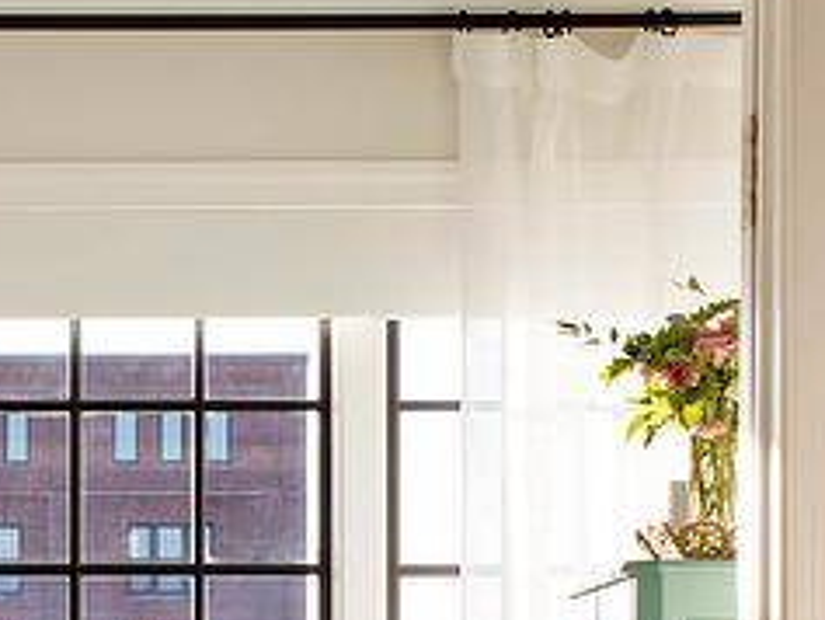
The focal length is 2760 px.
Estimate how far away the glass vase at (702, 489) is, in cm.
399.2
